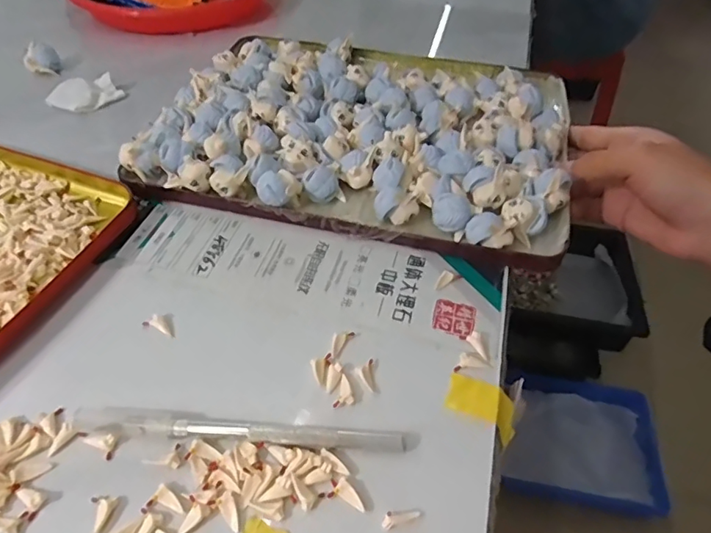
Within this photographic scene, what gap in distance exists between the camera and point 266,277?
30.9 cm

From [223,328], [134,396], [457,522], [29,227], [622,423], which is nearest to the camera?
[457,522]

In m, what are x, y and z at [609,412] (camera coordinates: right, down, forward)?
(0.499, 0.288, 1.041)

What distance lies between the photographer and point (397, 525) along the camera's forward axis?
0.216 m

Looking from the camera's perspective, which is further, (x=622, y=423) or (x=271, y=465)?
(x=622, y=423)

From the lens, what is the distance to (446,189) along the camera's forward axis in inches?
12.95

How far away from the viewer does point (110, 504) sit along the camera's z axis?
0.711ft

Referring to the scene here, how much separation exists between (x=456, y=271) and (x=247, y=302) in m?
0.125

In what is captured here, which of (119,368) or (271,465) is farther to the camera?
(119,368)

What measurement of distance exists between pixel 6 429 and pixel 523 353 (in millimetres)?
988

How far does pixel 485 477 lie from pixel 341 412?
0.229ft

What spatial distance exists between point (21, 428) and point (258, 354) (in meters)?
0.112

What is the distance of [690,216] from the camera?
31.1 centimetres

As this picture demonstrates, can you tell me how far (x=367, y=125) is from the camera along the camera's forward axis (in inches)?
14.82

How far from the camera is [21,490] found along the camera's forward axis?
220 mm

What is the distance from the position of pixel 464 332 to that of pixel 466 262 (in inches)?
2.03

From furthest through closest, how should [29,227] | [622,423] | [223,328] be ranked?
1. [622,423]
2. [29,227]
3. [223,328]

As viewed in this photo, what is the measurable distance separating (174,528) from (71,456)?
0.060 m

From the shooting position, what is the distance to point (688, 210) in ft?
1.014

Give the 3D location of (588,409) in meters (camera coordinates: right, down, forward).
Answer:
(0.464, 0.284, 1.052)

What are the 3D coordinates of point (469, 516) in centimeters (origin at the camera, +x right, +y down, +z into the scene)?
(4.8, 10.5, 22.1)

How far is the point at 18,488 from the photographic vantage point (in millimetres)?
220

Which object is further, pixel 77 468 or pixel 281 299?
pixel 281 299
